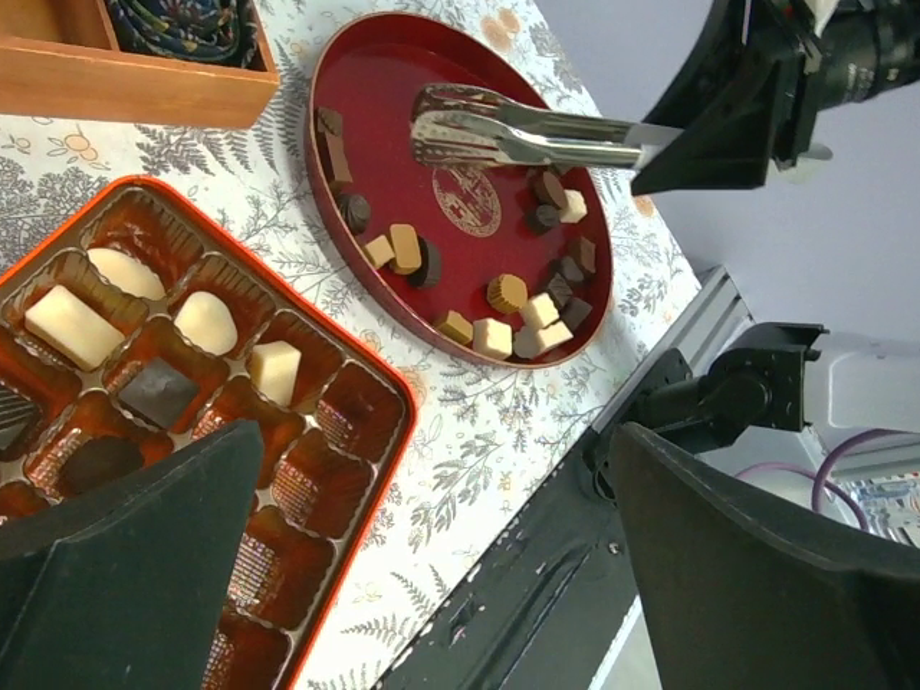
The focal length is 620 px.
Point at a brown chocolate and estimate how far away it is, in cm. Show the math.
Position in the image: (426, 276)
Endpoints: (421, 287), (432, 243)
Apparent size = √((432 − 421)² + (287 − 243)²) = 45 px
Actual size ≈ 3.1 cm
Depth = focal length × actual size ÷ apparent size = 620 × 3.1 ÷ 45 = 42.7 cm
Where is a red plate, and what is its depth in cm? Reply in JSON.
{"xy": [397, 51], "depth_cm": 50.0}
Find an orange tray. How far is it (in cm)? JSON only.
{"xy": [337, 434], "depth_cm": 33.5}
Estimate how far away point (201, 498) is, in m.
0.11
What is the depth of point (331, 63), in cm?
44.3
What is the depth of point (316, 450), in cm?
30.7
